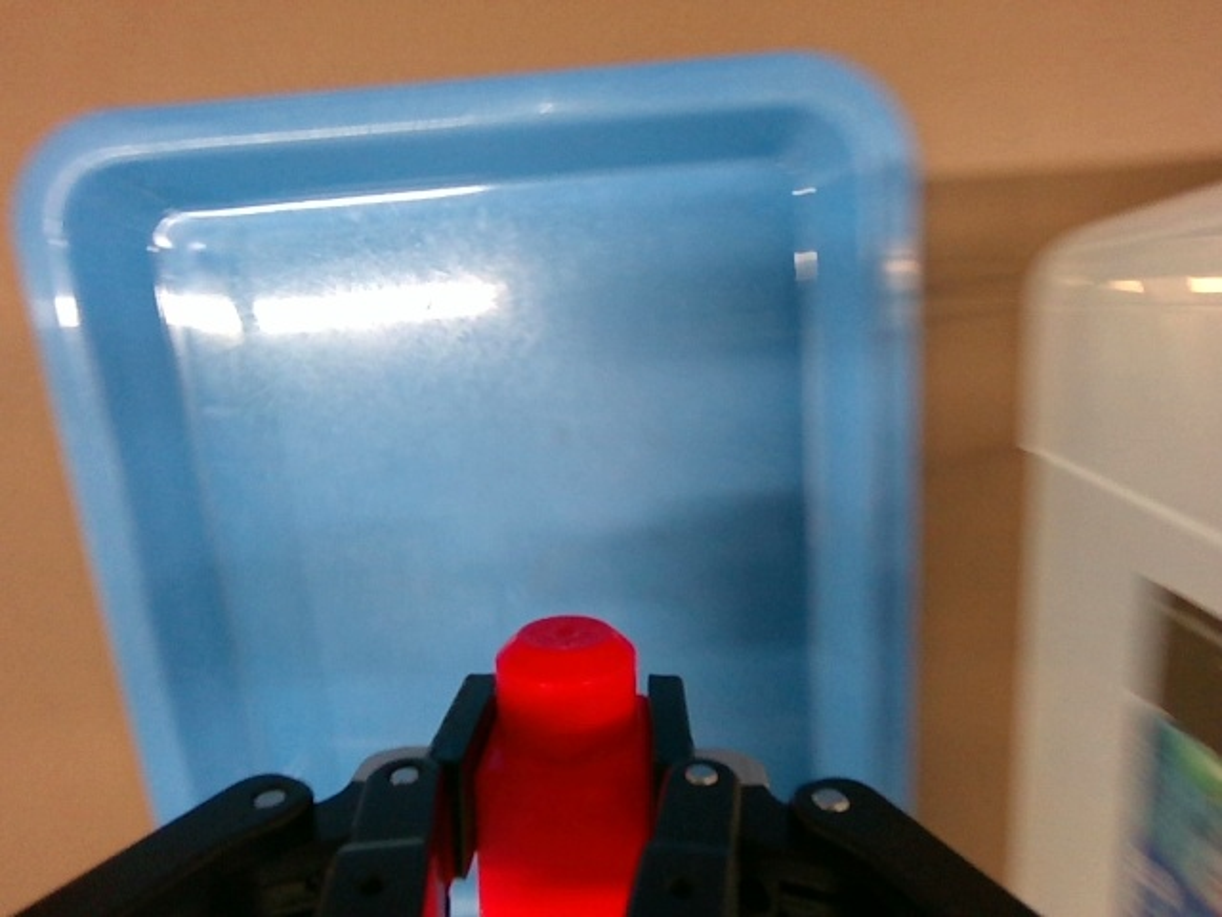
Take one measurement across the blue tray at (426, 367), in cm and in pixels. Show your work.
Real size: about 26.3 cm
Opposite edges: (65, 446), (912, 426)
Size in the image = sqrt((912 - 65)^2 + (446 - 426)^2) = 847 px
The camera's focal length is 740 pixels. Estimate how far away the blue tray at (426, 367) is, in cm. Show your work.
Distance from the camera = focal length * real size / size in the image = 740 * 26.3 / 847 = 23.0 cm
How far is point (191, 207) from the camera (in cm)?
23.5
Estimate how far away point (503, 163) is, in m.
0.227
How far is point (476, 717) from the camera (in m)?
0.140
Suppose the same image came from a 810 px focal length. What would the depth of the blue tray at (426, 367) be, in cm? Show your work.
Distance from the camera = focal length * real size / size in the image = 810 * 26.3 / 847 = 25.2 cm
